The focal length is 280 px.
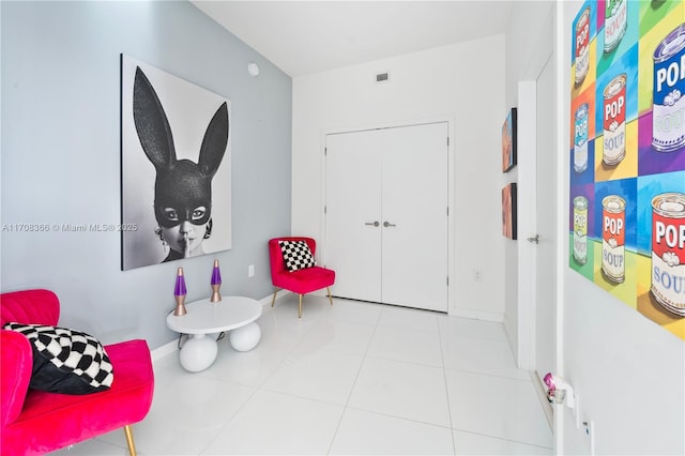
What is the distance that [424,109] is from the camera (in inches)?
122

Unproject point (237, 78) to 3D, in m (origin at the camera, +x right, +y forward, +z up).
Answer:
(-1.06, 2.81, 1.50)

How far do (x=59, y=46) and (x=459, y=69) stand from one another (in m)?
3.17

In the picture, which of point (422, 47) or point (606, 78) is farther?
point (422, 47)

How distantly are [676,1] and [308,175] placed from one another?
331 centimetres

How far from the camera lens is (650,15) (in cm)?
61

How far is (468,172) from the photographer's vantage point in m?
2.92

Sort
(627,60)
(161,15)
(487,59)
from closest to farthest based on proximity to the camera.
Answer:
(627,60) < (161,15) < (487,59)

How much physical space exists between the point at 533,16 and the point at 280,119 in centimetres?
262

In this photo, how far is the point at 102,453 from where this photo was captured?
4.27 ft

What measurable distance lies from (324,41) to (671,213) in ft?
10.2

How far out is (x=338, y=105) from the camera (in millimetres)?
3469

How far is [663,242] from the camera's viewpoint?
577 mm

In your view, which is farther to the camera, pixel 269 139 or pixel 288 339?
pixel 269 139

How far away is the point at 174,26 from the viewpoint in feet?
7.21

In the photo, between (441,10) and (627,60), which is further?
(441,10)

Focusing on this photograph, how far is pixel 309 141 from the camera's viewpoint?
11.9 feet

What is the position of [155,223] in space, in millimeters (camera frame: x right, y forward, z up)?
(-1380, 2070, 36)

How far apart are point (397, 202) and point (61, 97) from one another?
280 centimetres

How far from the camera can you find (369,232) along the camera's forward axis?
339 centimetres

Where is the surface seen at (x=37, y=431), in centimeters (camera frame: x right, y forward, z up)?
(-107, 98, -72)

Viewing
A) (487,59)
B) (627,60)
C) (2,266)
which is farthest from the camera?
(487,59)

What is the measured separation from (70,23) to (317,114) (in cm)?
236
